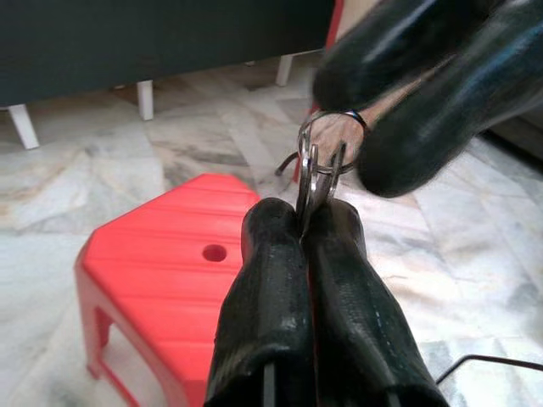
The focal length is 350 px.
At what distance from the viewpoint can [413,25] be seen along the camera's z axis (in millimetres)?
90

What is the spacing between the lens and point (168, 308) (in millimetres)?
402

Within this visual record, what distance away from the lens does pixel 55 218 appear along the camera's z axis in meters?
0.925

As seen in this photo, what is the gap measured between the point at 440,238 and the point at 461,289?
0.204 meters

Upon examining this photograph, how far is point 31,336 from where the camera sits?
2.413ft

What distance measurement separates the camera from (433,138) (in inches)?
2.86

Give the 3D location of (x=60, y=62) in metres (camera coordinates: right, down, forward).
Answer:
(-0.562, -0.371, 0.899)

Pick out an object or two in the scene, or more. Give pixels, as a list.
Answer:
- small silver metal key ring [323,161]

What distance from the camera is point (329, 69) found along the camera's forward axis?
90 mm

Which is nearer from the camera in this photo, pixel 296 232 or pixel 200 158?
pixel 296 232

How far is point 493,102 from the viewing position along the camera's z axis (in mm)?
80

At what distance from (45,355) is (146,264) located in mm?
487

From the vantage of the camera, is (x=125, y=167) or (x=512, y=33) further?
(x=125, y=167)

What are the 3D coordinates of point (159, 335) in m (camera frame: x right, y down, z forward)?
(-0.127, 0.145, 0.378)

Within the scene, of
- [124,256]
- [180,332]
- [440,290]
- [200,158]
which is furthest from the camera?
[200,158]

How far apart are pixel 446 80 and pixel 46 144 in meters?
1.272

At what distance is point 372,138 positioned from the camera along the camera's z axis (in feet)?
0.263

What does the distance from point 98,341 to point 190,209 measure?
290 millimetres
